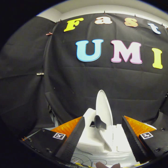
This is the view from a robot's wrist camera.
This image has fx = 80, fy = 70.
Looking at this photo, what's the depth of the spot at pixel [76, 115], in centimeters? 117.6 centimeters
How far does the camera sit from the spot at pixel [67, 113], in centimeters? 121.5 centimeters
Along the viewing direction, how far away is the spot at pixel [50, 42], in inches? 34.4 inches
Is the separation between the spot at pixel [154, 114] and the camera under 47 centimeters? No
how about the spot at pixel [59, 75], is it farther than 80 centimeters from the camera Yes
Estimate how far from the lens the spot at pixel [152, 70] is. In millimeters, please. 586 millimeters
